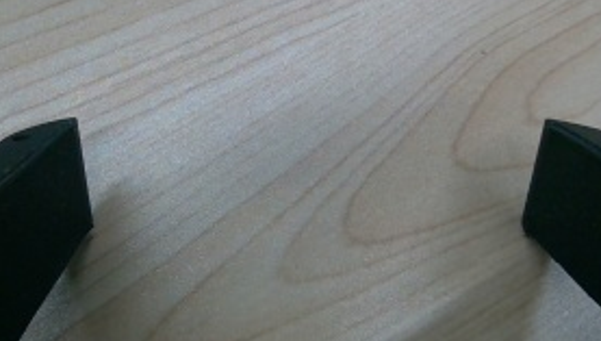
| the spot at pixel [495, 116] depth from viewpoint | 3.5 in |
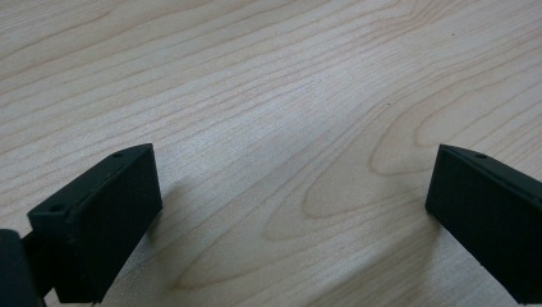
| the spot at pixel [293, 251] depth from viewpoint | 2.8 in |
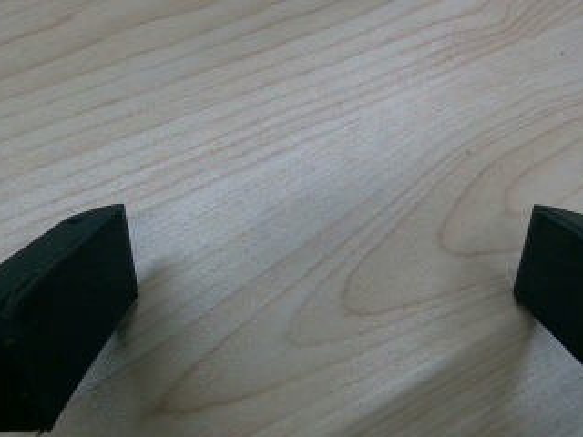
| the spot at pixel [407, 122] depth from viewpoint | 3.7 in |
